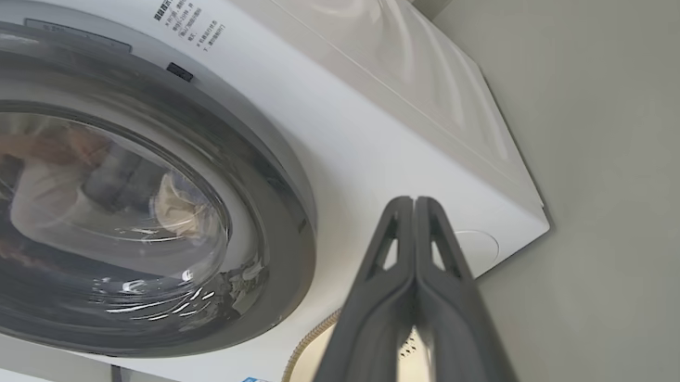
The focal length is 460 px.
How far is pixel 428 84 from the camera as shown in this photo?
49.9 centimetres

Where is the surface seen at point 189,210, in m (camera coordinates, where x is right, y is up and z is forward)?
(-0.175, -0.021, 0.567)

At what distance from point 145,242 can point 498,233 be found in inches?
16.90

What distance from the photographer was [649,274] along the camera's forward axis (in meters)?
0.41

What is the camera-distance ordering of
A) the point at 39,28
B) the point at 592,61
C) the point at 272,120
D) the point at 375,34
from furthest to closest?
the point at 592,61 → the point at 375,34 → the point at 272,120 → the point at 39,28

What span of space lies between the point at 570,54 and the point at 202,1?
0.53m

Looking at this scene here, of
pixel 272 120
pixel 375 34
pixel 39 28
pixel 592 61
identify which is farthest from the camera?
pixel 592 61

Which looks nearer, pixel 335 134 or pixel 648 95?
pixel 335 134

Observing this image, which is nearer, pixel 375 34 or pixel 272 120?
pixel 272 120

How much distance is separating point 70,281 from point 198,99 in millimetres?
366

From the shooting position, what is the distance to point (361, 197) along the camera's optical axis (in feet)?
1.53

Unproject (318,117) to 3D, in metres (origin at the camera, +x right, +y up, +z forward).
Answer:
(-0.018, 0.064, 0.395)

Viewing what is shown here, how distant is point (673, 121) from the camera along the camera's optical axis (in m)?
0.45

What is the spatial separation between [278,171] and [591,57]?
0.48 m

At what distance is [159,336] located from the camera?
59.2 centimetres

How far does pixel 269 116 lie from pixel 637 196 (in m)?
0.39

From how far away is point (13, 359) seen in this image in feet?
5.17

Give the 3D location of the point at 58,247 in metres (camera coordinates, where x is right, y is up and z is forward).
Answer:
(-0.314, -0.061, 0.559)

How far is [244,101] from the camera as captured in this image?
0.38 m

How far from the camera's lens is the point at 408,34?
0.56 meters

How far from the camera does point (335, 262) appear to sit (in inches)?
21.39

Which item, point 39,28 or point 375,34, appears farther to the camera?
point 375,34

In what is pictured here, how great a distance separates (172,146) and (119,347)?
0.36 metres
